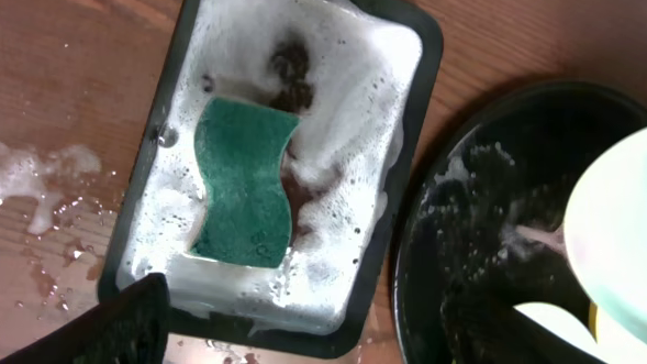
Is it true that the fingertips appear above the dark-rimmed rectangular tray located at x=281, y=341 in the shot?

Yes.

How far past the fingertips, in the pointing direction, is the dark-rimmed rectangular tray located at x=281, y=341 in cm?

The remaining forward travel before the fingers are even with the dark-rimmed rectangular tray is 11.0 cm.

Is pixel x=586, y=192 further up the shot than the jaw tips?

Yes.

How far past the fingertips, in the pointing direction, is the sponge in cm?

The remaining forward travel before the fingers are even with the sponge is 15.0 cm.

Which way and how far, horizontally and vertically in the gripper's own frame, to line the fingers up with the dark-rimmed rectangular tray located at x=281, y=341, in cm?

The in-plane displacement from the gripper axis to the dark-rimmed rectangular tray located at x=281, y=341 amounts to 1.8 cm left and 16.1 cm down.

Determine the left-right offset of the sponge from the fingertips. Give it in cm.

Compared with the fingertips, the sponge sits off to the side by 4.6 cm left.

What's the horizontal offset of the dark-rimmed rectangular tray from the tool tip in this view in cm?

Measured sideways from the fingers, the position of the dark-rimmed rectangular tray is 1.8 cm left.

